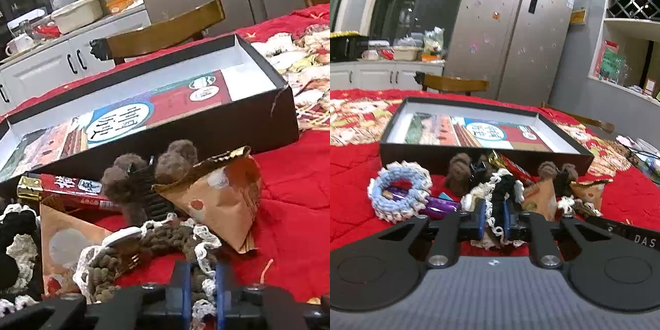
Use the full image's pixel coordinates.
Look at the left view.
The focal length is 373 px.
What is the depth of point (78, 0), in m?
1.67
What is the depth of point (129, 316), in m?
0.08
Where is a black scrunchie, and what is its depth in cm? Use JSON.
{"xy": [8, 241], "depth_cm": 19.6}
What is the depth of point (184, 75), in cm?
42.1
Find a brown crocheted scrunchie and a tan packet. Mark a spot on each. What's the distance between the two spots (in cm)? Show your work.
Brown crocheted scrunchie: pixel (151, 249), depth ≈ 17.4 cm
Tan packet: pixel (223, 204), depth ≈ 17.5 cm
Difference in the image plane ≈ 4.1 cm
Depth difference = 17.5 − 17.4 = 0.1 cm
Straight-line distance = √(difference in the image plane² + depth difference²) = √(4.1² + 0.1²) = 4.1 cm
